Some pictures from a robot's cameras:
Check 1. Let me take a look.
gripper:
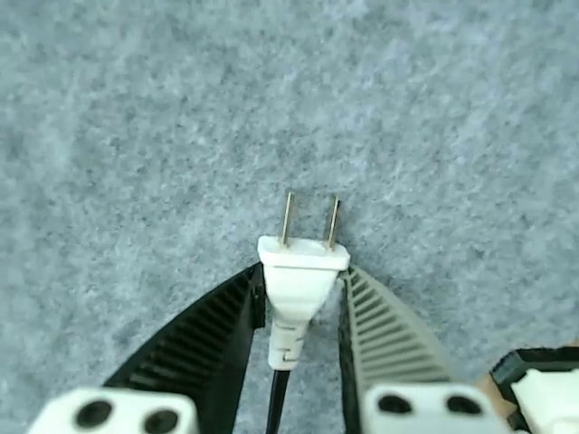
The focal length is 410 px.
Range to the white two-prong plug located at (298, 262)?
11.0 cm
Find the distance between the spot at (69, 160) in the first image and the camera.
10.1 cm
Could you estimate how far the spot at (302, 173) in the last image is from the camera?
10.3 cm
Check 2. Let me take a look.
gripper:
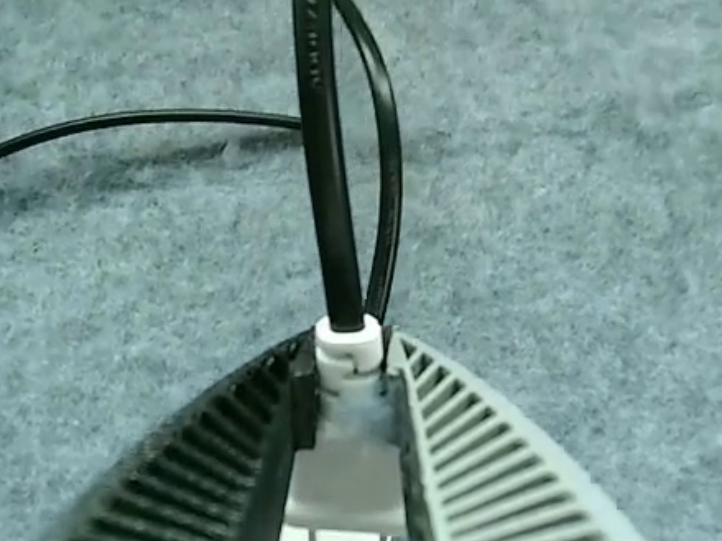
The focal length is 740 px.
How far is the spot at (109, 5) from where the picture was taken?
21.0 cm
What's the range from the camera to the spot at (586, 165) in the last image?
19.0 cm
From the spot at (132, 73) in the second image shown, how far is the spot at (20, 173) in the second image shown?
4.0 cm
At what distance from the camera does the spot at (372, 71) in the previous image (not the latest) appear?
9.3 cm
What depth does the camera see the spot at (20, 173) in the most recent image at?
19.6 cm
